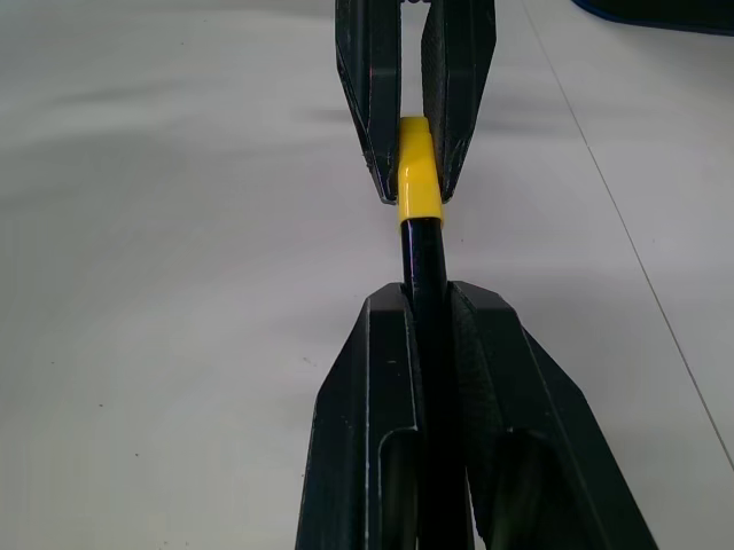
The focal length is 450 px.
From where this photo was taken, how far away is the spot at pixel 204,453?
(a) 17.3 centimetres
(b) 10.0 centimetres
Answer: (a) 17.3 centimetres
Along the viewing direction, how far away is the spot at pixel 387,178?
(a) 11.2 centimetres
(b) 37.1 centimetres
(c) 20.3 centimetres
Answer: (a) 11.2 centimetres
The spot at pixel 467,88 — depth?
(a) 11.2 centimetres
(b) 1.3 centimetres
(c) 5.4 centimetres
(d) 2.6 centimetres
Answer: (a) 11.2 centimetres
